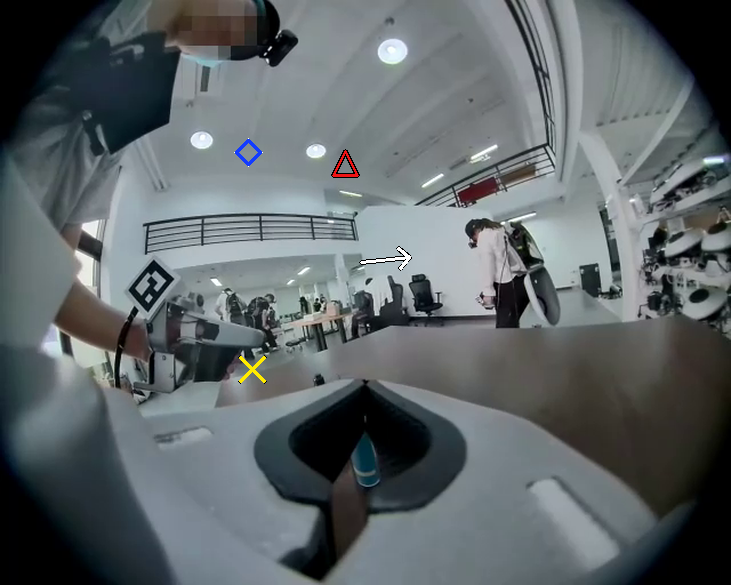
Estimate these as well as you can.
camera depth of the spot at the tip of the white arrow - 4.1 meters
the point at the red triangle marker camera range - 5.4 meters
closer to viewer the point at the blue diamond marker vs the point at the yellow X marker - The point at the yellow X marker
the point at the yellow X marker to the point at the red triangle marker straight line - 6.9 meters
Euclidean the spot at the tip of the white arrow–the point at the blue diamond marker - 5.4 meters
